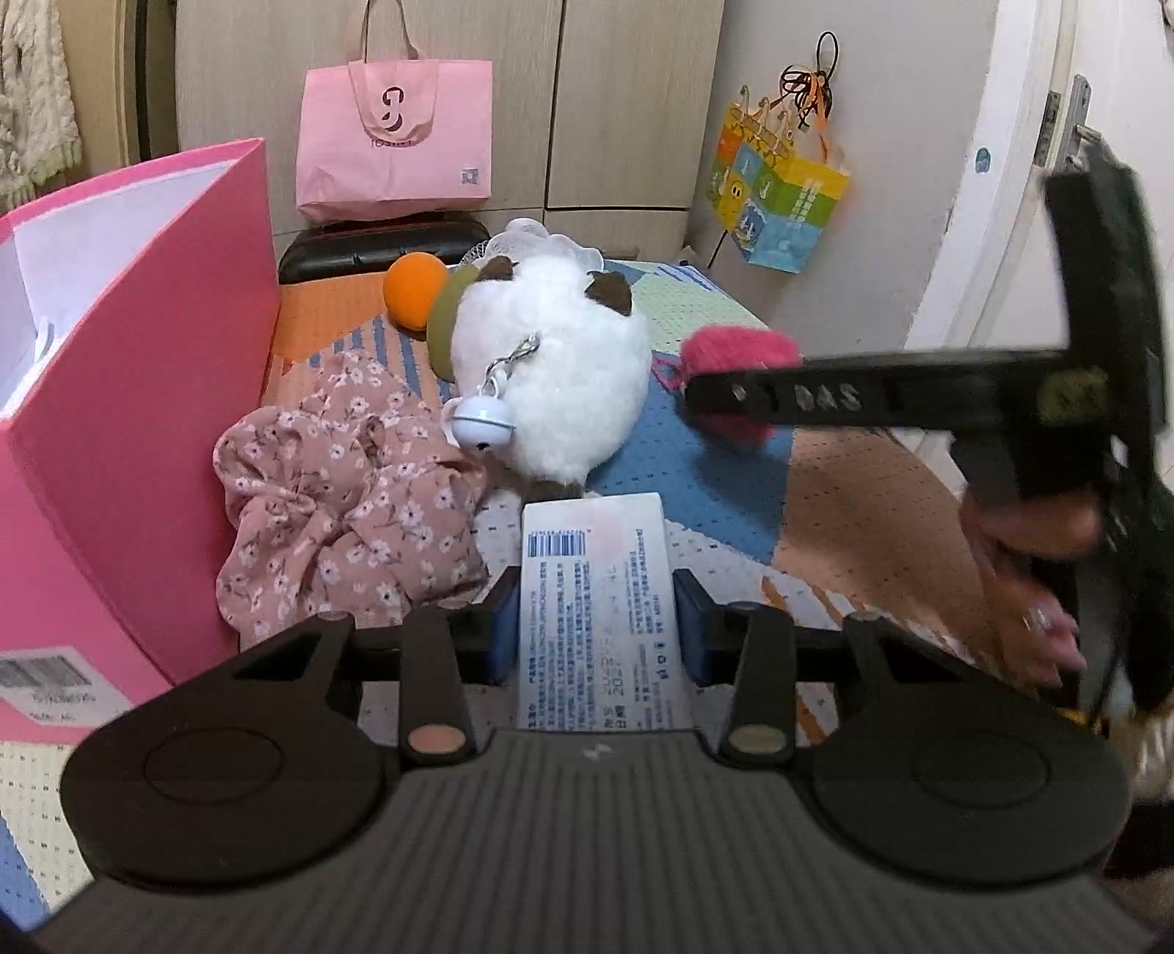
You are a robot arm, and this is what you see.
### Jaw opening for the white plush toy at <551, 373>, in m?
0.074 m

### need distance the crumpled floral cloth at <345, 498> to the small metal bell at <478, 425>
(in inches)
1.8 in

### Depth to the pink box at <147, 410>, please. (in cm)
9.8 cm

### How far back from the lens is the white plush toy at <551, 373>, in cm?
17.4 cm

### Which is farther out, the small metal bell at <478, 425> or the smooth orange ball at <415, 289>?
The smooth orange ball

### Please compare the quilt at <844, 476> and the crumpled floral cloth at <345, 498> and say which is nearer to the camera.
The crumpled floral cloth

